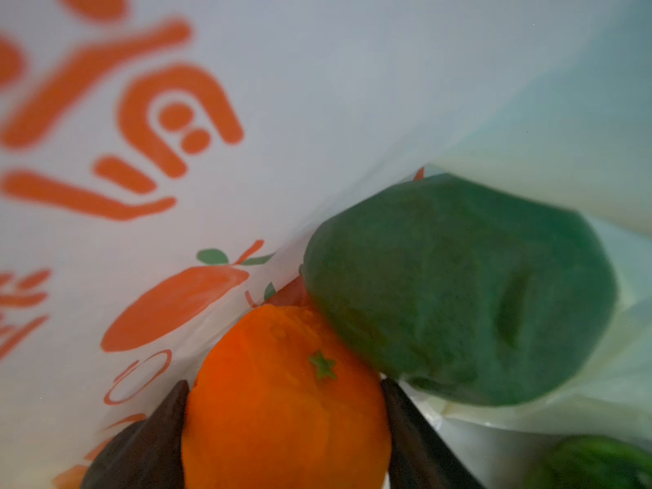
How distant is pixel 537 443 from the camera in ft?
0.408

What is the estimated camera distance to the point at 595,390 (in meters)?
0.122

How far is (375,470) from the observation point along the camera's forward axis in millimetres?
79

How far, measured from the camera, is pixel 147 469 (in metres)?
0.058

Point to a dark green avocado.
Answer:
[459,291]

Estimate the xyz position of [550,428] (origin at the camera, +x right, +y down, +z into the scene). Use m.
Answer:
(0.088, 0.068, 0.124)

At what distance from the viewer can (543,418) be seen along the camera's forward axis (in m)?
0.123

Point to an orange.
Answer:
(281,381)

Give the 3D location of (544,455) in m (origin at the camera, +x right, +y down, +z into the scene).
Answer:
(0.086, 0.079, 0.124)

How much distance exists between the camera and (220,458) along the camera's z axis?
0.068 m

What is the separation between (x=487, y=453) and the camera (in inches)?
4.95

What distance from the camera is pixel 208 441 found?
0.226 feet
